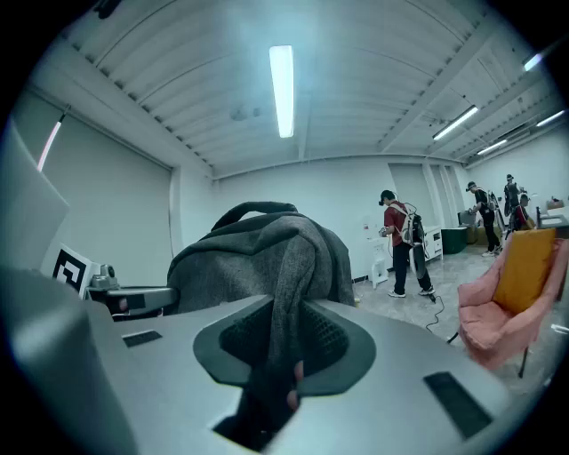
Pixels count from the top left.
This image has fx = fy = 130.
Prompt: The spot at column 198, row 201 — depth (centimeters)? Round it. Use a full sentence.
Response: In camera coordinates, the spot at column 198, row 201 has a depth of 271 centimeters.

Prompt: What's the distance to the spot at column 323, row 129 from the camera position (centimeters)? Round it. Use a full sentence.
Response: The distance from the camera to the spot at column 323, row 129 is 249 centimeters.

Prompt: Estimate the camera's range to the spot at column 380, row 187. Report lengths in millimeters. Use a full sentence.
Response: Looking through the camera, the spot at column 380, row 187 is about 3267 millimeters away.

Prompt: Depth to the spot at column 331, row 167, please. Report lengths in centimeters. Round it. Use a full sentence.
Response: The spot at column 331, row 167 sits 336 centimeters from the camera.

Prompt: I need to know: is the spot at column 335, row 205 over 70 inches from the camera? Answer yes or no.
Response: yes

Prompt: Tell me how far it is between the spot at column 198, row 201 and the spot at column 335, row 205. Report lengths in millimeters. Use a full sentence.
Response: From the spot at column 198, row 201 to the spot at column 335, row 205 it is 3262 millimeters.

